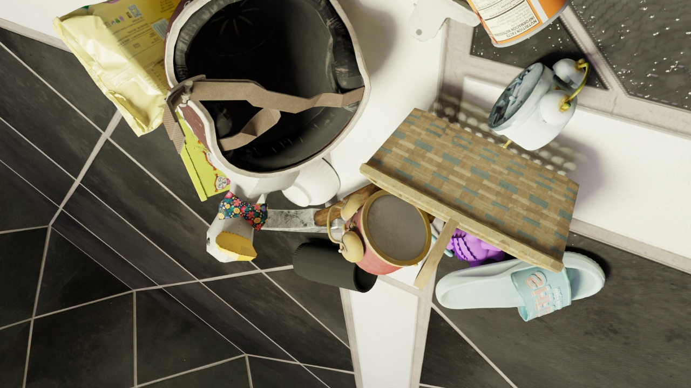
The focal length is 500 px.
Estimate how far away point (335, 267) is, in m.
1.028
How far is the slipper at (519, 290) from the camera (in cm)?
74.7
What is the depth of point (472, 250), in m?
0.757
